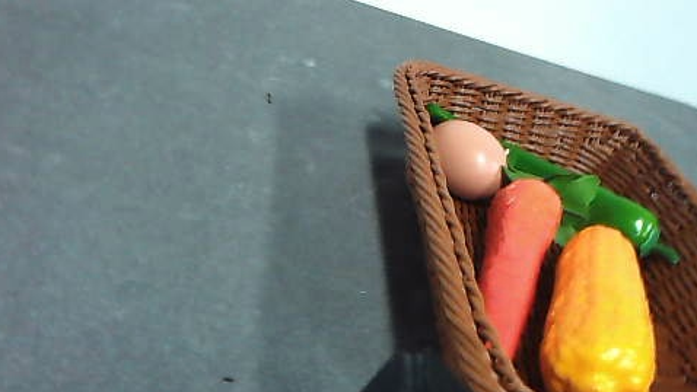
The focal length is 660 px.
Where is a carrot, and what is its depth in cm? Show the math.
Pixel: (525, 212)
Opposite edges: (484, 255), (538, 273)
Span in the image = sqrt((538 - 484)^2 + (273 - 255)^2) = 57 px
Physical span: about 2.8 cm
Depth = focal length * physical span / span in the image = 660 * 2.8 / 57 = 32.4 cm
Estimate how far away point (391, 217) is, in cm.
39.3
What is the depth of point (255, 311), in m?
0.293
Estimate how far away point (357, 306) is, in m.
0.319
